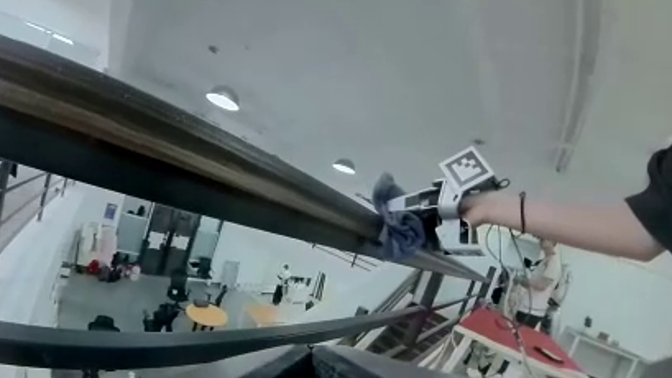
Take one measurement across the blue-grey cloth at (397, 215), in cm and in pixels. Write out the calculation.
True size ≈ 16.2 cm
Edges: (388, 174), (407, 257)
Size in pixels = sqrt((407 - 388)^2 + (257 - 174)^2) = 85 px
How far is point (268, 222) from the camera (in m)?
0.315
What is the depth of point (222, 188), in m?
0.252
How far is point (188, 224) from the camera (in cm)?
847.2
